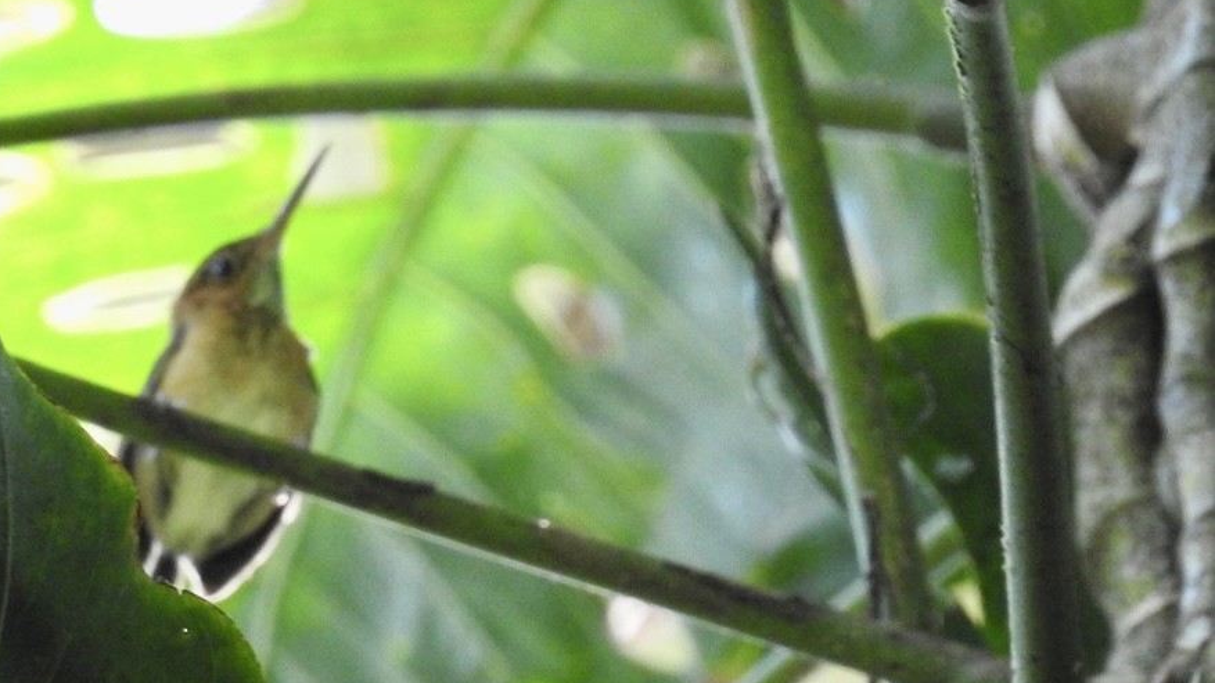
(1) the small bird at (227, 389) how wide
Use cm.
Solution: 3.5
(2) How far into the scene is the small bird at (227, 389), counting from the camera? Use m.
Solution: 0.567
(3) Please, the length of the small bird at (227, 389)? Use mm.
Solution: 93
